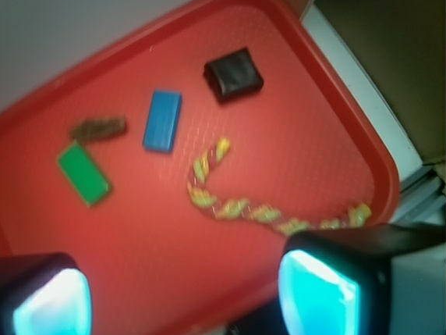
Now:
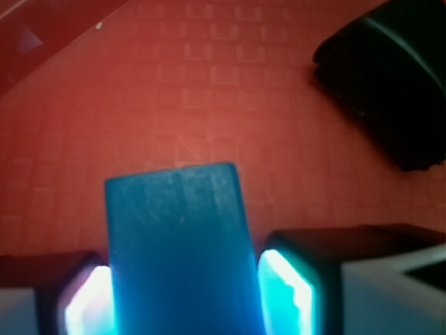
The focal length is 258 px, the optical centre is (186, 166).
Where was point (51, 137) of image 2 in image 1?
[132, 79]
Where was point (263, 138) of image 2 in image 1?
[185, 89]
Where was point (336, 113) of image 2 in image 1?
[208, 86]
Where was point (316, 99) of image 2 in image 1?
[204, 81]
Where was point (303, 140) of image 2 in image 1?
[196, 91]
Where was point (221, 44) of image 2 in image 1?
[182, 61]
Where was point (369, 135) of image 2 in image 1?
[216, 94]
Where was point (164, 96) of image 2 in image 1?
[162, 73]
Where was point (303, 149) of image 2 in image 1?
[195, 94]
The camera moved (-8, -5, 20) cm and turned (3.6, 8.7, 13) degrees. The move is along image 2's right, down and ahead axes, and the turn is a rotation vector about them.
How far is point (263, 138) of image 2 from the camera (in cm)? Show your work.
In image 1: (185, 89)
Lens distortion: small
Corrected for the turn = (185, 89) rotated by (-3.6, -8.7, -13) degrees = (131, 112)
Disparity in x = 131 - 263 = -132 px
Pixels from centre = 131 - 186 = -55 px
Depth = (focal length * move right - pixels from centre * move ahead) / disparity = (258 * (-8) - (-55) * 20) / (-132) = (-2064 - (-1100)) / (-132) = -964 / (-132) = 7.3 cm
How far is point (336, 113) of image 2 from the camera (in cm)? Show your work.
In image 1: (208, 86)
Lens distortion: too large to triangulate
Depth by eye ~ 7.6 cm
